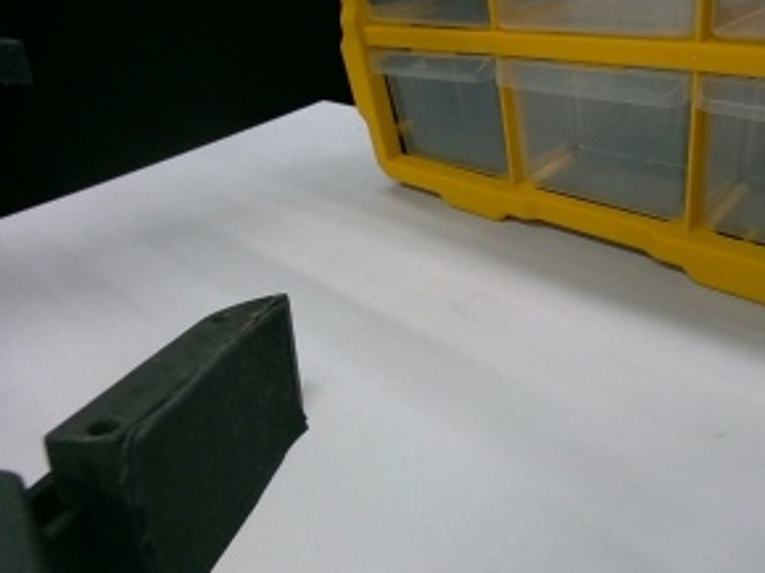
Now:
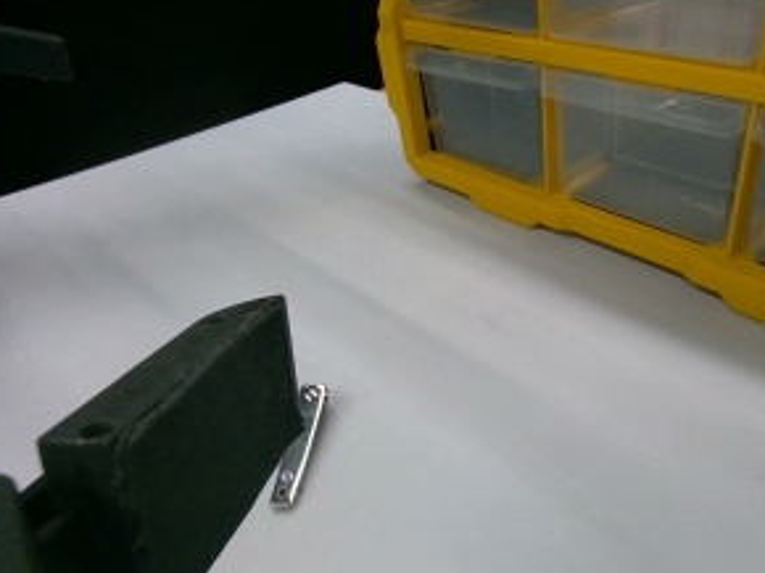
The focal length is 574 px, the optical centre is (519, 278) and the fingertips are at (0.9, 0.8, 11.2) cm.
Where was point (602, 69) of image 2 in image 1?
[552, 54]
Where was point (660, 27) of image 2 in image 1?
[604, 9]
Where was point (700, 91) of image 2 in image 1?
[642, 65]
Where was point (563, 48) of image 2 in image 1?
[514, 37]
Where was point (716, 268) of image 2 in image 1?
[676, 241]
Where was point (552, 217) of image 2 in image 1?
[518, 207]
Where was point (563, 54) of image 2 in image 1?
[514, 43]
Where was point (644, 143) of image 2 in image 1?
[609, 133]
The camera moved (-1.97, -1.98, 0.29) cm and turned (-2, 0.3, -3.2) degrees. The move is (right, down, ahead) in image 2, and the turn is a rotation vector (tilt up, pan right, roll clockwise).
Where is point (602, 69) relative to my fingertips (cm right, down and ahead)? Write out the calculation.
Match in image 1: (552, 54)
Lens distortion: small
With the camera's turn undone = (552, 54) rotated by (2, -0.3, 3.2) degrees = (563, 33)
Parallax in x = 563 − 602 = -39 px
Pixels from centre = 563 − 519 = 44 px
Depth = (focal length × move right − pixels from centre × move ahead) / parallax = (574 × (-1.97) − 44 × 0.29) / (-39) = (-1130.78 − 12.76) / (-39) = -1143.54 / (-39) = 29.3 cm
Right of the camera = (x − centre x) × depth / focal length = (602 − 519) × 29.3 / 574 = 4.2 cm
Down from the camera = (y − centre y) × depth / focal length = (69 − 278) × 29.3 / 574 = -10.7 cm
From the fingertips = (right, down, depth) − fingertips = (4.2, -10.7, 29.3) − (0.9, 0.8, 11.2) = (3.3, -11.5, 18.1) cm
Between the fingers? no
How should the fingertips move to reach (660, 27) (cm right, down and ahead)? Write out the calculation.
Match in image 1: (604, 9)
Lens distortion: small
With the camera's turn undone = (604, 9) rotated by (2, -0.3, 3.2) degrees = (618, -10)
Parallax in x = 618 − 660 = -42 px
Pixels from centre = 618 − 519 = 99 px
Depth = (focal length × move right − pixels from centre × move ahead) / parallax = (574 × (-1.97) − 99 × 0.29) / (-42) = (-1130.78 − 28.71) / (-42) = -1159.49 / (-42) = 27.6 cm
Right of the camera = (x − centre x) × depth / focal length = (660 − 519) × 27.6 / 574 = 6.8 cm
Down from the camera = (y − centre y) × depth / focal length = (27 − 278) × 27.6 / 574 = -12.1 cm
From the fingertips = (right, down, depth) − fingertips = (6.8, -12.1, 27.6) − (0.9, 0.8, 11.2) = (5.9, -12.9, 16.4) cm
Between the fingers? no
